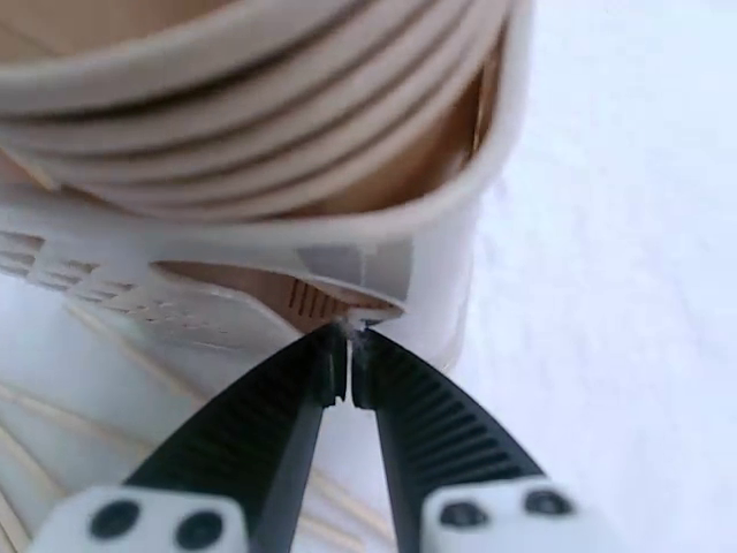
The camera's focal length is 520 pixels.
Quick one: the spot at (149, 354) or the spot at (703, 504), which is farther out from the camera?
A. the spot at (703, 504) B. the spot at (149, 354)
B. the spot at (149, 354)
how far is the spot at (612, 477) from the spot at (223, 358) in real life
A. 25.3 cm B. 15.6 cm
B. 15.6 cm
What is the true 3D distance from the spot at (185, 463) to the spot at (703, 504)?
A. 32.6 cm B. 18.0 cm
B. 18.0 cm
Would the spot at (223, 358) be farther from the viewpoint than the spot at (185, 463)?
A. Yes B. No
A. Yes
